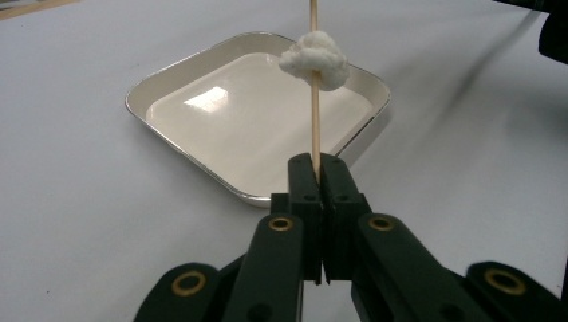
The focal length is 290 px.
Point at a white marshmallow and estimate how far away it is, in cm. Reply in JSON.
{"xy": [314, 54], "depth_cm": 12.0}
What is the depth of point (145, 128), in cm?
20.6
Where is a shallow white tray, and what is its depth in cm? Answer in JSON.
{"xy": [224, 105], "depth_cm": 22.3}
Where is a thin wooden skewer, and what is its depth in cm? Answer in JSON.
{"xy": [316, 161], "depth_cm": 10.3}
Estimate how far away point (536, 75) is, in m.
0.27
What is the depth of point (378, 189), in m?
0.18
